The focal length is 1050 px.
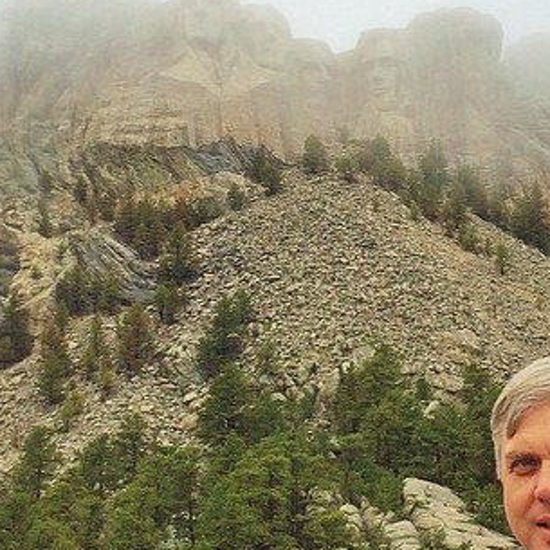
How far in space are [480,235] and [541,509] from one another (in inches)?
2823

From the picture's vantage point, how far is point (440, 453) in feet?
123

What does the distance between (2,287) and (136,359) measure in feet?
62.4

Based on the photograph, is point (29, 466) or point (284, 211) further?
point (284, 211)

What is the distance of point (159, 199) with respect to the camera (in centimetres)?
7715

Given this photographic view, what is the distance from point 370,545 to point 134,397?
1003 inches

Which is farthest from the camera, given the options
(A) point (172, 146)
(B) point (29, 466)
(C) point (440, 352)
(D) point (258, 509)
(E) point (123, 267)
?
(A) point (172, 146)

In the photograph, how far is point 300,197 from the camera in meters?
73.5

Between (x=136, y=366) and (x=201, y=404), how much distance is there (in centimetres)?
928

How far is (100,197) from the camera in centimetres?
7602

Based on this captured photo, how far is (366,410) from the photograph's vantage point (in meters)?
40.3

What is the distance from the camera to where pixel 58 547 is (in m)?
27.6

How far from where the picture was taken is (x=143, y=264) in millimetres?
65639

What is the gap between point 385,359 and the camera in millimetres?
44147

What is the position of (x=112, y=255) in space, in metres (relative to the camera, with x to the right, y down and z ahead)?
(-10.07, -1.17, 66.43)

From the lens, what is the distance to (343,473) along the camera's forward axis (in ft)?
110

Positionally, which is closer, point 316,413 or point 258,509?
point 258,509

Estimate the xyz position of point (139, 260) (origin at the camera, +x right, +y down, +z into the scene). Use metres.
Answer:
(-8.37, -0.83, 66.12)

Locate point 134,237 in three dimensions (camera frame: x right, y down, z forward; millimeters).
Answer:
(-8958, -2345, 68273)

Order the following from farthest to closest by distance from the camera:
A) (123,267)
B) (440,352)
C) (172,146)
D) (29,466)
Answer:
(172,146), (123,267), (440,352), (29,466)

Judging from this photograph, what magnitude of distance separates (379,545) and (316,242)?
127 ft

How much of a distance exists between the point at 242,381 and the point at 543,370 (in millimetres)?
39271

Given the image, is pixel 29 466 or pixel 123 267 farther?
pixel 123 267
